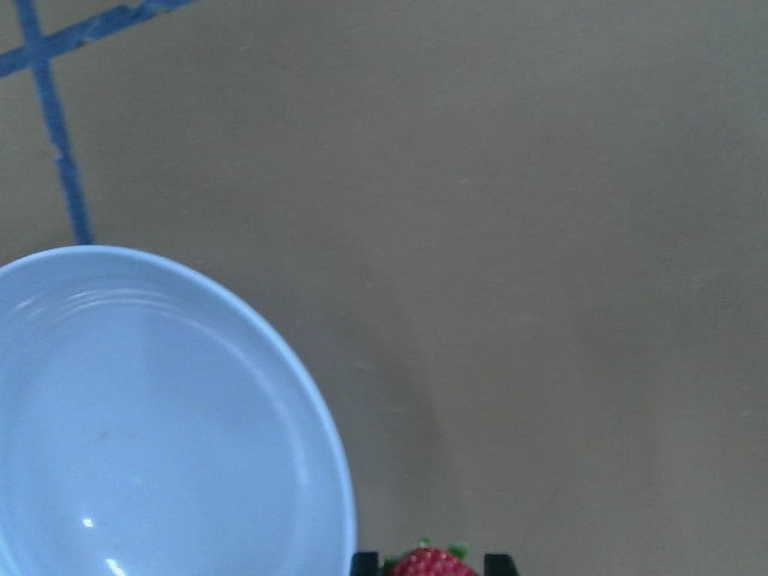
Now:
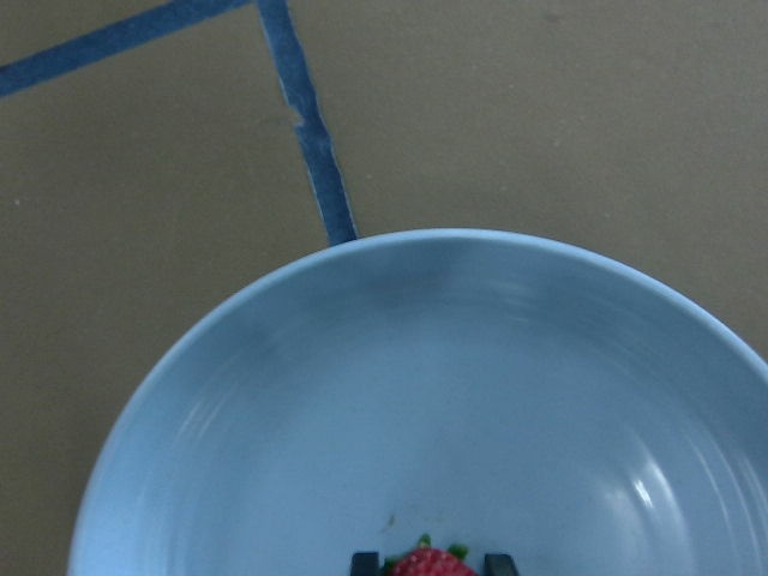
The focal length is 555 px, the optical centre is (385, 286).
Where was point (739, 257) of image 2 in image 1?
[334, 269]
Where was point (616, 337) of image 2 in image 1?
[230, 322]
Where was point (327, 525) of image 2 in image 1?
[66, 433]
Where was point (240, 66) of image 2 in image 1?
[22, 114]
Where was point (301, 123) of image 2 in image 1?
[59, 156]
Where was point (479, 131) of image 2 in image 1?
[170, 168]
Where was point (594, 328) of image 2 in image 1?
[217, 314]
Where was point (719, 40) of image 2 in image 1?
[332, 105]
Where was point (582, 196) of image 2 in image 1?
[235, 218]
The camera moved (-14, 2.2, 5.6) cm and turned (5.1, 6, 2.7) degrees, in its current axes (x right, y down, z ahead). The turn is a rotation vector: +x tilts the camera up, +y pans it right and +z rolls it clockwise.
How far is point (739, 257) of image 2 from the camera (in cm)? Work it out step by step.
Same point in image 1: (334, 269)
Lens distortion: small
Corrected for the turn = (334, 269) rotated by (-5.1, -6, -2.7) degrees = (275, 322)
Shift in x = 275 − 739 = -464 px
Pixels from centre = 275 − 385 = -110 px
Depth = (focal length × move right − pixels from centre × move ahead) / shift = (555 × (-14) − (-110) × 5.6) / (-464) = (-7770 − (-616)) / (-464) = -7154 / (-464) = 15.4 cm
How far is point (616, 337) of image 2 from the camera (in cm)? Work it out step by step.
Same point in image 1: (230, 322)
Lens distortion: small
Corrected for the turn = (230, 322) rotated by (-5.1, -6, -2.7) degrees = (166, 383)
Shift in x = 166 − 616 = -450 px
Pixels from centre = 166 − 385 = -219 px
Depth = (focal length × move right − pixels from centre × move ahead) / shift = (555 × (-14) − (-219) × 5.6) / (-450) = (-7770 − (-1226.4)) / (-450) = -6543.6 / (-450) = 14.5 cm
